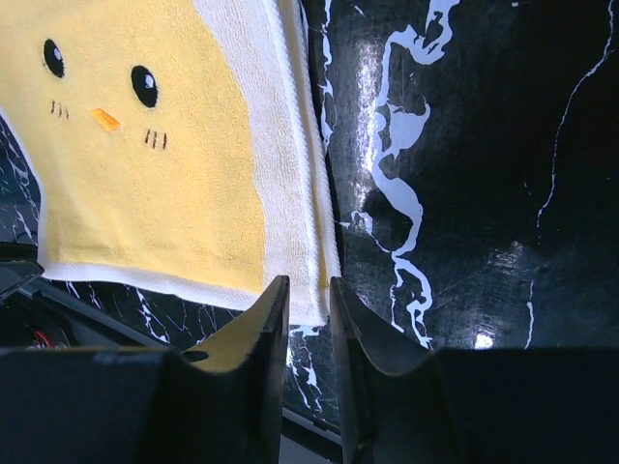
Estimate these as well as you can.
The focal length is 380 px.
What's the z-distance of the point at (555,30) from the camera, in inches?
Its depth is about 4.2 inches.
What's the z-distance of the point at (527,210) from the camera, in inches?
Its depth is about 5.2 inches.
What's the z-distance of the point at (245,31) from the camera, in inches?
Its depth is about 5.8 inches.
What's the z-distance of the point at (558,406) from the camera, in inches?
Its depth is about 1.2 inches.
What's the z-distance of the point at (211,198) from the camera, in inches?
Its depth is about 7.9 inches.
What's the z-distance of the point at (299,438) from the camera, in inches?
Its depth is about 11.2 inches.
